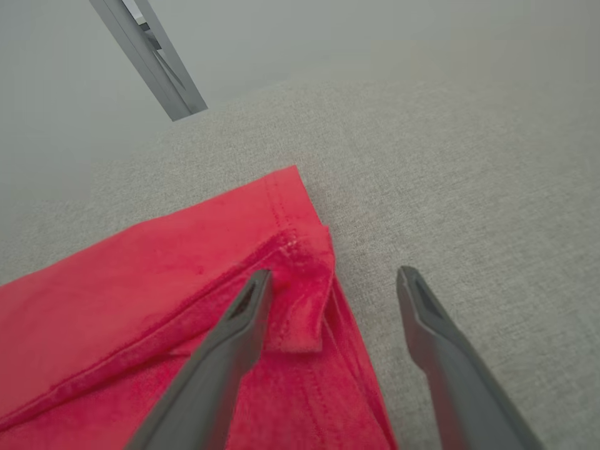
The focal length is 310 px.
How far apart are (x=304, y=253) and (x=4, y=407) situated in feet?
0.42

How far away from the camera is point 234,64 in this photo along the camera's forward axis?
551 mm

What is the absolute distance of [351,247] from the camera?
5.45 inches

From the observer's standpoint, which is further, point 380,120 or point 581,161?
point 380,120

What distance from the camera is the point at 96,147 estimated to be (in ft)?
1.98

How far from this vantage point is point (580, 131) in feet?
0.48

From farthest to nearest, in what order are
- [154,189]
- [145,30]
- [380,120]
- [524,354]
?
[145,30], [154,189], [380,120], [524,354]

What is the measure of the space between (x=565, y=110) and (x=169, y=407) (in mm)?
226

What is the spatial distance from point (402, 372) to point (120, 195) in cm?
21.9

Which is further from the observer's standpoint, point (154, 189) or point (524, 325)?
point (154, 189)

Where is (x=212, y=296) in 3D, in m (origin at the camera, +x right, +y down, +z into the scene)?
(-0.032, 0.027, 0.116)

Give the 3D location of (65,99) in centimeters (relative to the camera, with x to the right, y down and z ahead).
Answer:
(-38.0, -20.3, 54.5)

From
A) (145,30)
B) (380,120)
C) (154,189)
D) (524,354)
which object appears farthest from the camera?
(145,30)

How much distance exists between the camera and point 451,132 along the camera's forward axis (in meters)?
0.17

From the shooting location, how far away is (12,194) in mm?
314

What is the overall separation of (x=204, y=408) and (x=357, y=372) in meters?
0.06

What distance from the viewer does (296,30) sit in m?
0.53

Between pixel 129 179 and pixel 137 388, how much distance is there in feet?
0.57

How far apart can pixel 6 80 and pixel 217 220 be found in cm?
59.4

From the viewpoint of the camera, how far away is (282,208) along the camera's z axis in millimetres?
137

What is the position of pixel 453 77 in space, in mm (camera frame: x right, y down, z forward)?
(107, -104, 214)

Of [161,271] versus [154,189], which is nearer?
[161,271]

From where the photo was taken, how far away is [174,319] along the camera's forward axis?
4.60 inches
